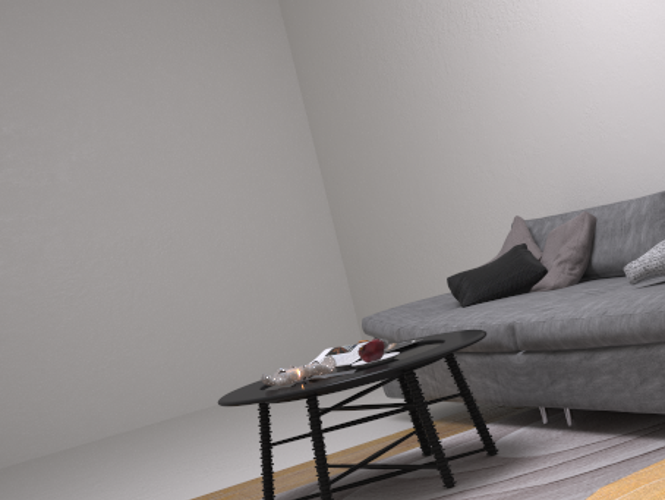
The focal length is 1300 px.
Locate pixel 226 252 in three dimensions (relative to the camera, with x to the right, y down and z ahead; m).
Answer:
(-0.74, 0.02, 9.31)

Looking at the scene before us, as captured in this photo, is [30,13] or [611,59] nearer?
[611,59]

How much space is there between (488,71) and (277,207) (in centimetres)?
295

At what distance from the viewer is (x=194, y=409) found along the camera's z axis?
915 centimetres

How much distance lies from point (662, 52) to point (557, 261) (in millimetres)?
1000

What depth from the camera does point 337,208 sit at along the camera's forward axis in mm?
9440

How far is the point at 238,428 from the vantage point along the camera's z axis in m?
7.47

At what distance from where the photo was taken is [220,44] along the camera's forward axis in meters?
9.42

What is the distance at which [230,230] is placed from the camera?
30.6 feet

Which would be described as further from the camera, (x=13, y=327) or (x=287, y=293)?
(x=287, y=293)

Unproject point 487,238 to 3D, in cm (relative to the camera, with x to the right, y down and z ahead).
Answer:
(88, -7, 733)

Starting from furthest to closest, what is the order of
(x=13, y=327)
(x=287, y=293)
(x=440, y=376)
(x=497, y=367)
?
(x=287, y=293)
(x=13, y=327)
(x=440, y=376)
(x=497, y=367)

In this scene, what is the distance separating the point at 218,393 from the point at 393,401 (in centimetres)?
258

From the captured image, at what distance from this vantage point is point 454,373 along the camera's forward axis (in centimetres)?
449

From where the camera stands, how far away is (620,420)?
452cm

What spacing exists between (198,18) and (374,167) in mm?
1823

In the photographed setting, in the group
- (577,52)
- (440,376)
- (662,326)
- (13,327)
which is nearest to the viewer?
(662,326)

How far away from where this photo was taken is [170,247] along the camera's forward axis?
919cm

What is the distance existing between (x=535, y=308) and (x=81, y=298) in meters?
4.74

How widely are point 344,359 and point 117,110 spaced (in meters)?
4.98

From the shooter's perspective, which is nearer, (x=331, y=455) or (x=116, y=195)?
(x=331, y=455)

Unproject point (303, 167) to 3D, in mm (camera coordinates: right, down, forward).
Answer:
(-204, -602, 9557)

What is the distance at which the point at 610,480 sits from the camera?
366cm
